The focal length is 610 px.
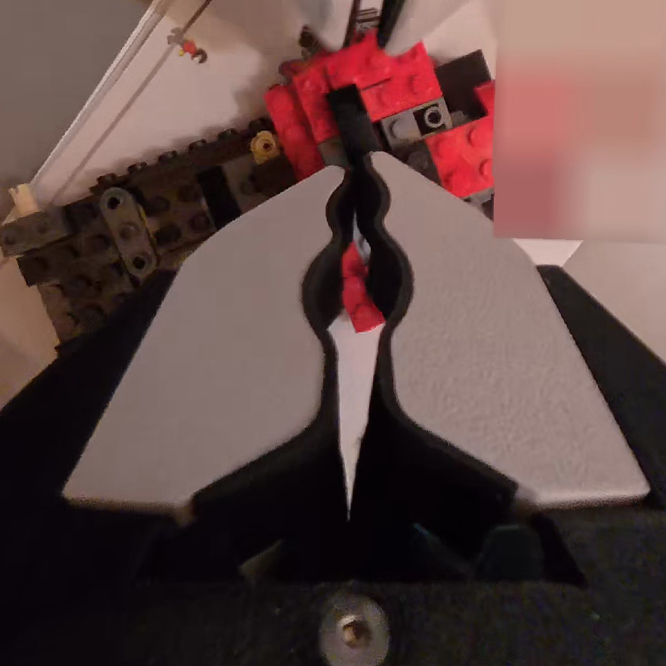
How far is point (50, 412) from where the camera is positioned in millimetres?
78

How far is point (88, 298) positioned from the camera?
0.162m

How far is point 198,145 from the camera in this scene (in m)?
0.149

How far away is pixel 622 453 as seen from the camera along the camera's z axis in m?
0.070

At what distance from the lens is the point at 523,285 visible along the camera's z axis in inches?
3.56

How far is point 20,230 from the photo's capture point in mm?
150

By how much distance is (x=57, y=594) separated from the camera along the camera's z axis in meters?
0.063

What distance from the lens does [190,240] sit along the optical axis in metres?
0.164

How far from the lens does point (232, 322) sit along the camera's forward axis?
8.7 centimetres
